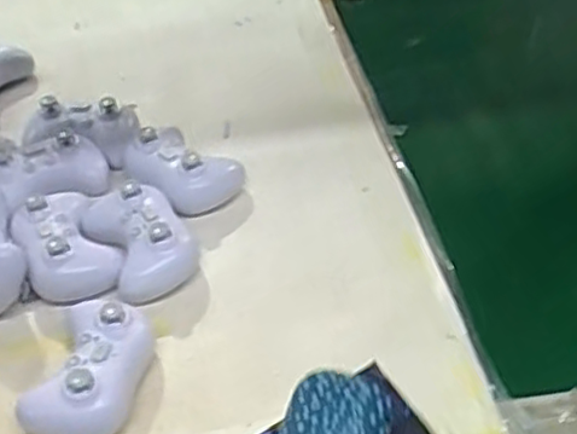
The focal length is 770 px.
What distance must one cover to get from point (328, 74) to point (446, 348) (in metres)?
0.376

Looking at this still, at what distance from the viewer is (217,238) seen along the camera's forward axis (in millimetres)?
654

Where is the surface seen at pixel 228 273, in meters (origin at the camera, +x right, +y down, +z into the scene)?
(-0.049, 0.046, 0.628)

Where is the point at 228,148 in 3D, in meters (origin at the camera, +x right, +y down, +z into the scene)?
(-0.059, -0.067, 0.755)

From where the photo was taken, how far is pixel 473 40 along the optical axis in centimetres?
106.1

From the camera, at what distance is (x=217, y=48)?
87.4 cm

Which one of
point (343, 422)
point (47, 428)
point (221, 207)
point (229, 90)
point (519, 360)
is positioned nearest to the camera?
point (343, 422)

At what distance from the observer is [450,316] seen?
583 mm

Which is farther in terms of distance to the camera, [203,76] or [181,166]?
[203,76]

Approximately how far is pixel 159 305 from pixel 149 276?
0.026 meters

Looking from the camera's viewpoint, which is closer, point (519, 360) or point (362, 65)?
point (519, 360)

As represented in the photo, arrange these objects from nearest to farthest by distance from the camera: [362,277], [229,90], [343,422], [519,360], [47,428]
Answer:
[343,422], [47,428], [519,360], [362,277], [229,90]

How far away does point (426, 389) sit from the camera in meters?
0.541

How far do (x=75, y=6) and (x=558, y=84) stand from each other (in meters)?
0.615

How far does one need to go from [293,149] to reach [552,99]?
380 millimetres

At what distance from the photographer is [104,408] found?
49.9cm

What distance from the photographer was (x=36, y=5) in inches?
39.45

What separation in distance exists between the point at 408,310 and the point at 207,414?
16.9 cm

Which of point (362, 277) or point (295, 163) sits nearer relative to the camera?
point (362, 277)

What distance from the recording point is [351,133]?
0.771 meters

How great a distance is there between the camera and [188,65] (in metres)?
0.854

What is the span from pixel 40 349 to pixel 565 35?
0.889 meters

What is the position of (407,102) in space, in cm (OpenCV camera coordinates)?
(12.6, -12.2, 84.1)
